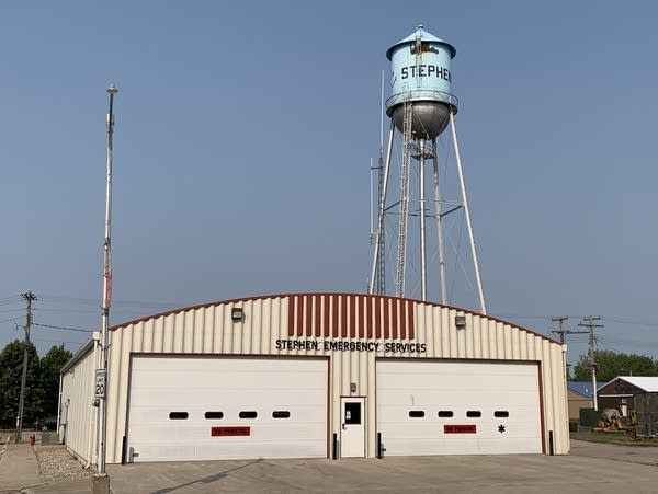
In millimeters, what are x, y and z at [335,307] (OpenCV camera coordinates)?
(225, 2245, 26688)

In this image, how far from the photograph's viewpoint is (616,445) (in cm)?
3716

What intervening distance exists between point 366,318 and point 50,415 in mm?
55585

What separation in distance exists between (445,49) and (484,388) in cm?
1976

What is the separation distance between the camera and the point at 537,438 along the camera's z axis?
28.2 metres

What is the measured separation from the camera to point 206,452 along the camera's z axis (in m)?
24.6

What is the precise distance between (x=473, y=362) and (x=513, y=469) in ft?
19.2

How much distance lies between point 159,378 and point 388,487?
981cm

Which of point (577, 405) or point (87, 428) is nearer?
point (87, 428)

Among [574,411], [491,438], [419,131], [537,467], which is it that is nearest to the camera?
[537,467]

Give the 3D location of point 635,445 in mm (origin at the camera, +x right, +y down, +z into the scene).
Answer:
(15780, 10219, 36906)

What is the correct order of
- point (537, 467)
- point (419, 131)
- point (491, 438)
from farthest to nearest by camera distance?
1. point (419, 131)
2. point (491, 438)
3. point (537, 467)

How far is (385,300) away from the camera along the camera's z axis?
27281 millimetres

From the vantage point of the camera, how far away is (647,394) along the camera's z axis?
4216 centimetres

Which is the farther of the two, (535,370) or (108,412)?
(535,370)

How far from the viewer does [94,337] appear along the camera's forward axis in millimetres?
23734

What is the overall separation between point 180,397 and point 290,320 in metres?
4.68

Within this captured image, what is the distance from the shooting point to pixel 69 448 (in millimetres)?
33531

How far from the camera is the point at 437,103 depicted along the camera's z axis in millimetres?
37938

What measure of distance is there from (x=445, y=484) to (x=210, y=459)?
924 centimetres

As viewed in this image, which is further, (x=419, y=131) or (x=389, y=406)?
(x=419, y=131)

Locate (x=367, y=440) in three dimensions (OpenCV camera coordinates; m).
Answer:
(1.42, 7.06, 26.06)

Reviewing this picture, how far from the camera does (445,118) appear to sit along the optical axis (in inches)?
1522
